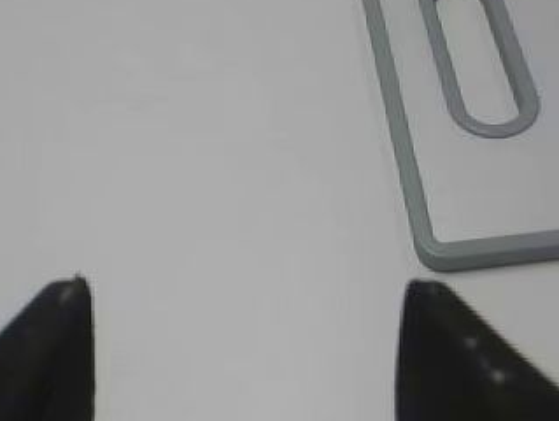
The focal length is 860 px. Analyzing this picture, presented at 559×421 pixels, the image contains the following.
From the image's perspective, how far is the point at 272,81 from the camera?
1.428ft

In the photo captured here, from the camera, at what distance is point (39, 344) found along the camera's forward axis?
0.320 ft

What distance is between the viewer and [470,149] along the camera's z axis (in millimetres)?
394

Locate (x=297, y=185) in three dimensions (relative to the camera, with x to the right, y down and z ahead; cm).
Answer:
(0.8, -1.2, 40.0)

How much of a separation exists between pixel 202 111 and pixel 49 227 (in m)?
0.09

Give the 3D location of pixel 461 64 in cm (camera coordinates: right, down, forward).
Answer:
(9.0, -7.2, 42.5)

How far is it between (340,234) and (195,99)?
0.11 metres

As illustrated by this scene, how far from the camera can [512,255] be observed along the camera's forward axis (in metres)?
0.36

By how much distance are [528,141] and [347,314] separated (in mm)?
115

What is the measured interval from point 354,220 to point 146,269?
0.10 meters

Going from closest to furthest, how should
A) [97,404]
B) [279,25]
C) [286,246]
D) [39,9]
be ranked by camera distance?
[97,404]
[286,246]
[279,25]
[39,9]

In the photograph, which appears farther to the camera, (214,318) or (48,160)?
(48,160)

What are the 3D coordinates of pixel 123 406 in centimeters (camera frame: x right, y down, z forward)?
(-6.3, 7.8, 35.4)

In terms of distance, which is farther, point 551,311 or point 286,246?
point 286,246

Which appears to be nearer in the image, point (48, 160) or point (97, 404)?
point (97, 404)

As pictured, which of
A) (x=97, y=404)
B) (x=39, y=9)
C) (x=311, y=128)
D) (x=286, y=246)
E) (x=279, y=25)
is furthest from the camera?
(x=39, y=9)

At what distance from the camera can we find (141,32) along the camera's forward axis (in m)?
0.47

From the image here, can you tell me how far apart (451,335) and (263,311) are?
269 mm

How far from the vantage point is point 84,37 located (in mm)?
469

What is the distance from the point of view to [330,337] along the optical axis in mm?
359

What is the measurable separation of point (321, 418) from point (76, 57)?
0.782 feet

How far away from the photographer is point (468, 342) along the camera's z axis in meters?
0.10

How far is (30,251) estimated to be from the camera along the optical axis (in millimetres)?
398
